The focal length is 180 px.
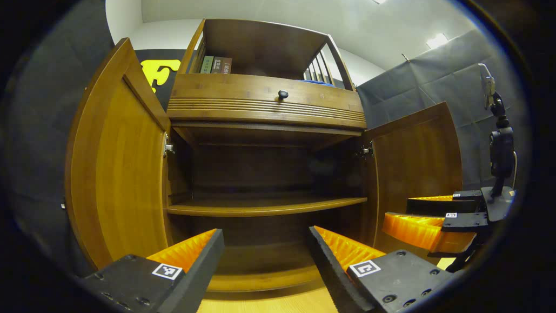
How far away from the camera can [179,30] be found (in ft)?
3.623

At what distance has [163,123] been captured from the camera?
0.282 m

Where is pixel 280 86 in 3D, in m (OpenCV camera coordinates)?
(0.010, -0.214, 0.434)

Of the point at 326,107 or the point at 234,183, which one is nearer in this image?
the point at 326,107

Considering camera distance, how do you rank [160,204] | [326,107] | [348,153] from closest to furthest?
[160,204], [326,107], [348,153]

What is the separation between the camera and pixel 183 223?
0.450 meters

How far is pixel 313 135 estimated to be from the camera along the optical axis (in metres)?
0.505

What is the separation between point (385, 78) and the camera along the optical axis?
107.2cm

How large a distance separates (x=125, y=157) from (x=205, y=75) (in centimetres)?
34.6

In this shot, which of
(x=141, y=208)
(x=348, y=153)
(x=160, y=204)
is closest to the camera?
(x=141, y=208)

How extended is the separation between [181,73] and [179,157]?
0.918 ft

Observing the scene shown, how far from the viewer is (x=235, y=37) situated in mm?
604

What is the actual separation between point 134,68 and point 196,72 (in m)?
0.546

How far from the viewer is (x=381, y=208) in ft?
1.332

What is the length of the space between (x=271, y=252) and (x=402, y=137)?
0.693 m

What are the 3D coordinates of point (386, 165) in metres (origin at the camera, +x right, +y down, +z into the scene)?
(0.299, 0.032, 0.407)

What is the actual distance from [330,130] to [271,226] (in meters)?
0.537

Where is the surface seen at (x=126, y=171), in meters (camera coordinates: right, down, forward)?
(-0.176, 0.023, 0.144)

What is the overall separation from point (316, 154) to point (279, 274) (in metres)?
0.594

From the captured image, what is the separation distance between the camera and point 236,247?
676 millimetres

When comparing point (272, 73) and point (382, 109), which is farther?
point (382, 109)

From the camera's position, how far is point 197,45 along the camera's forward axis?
88.3cm
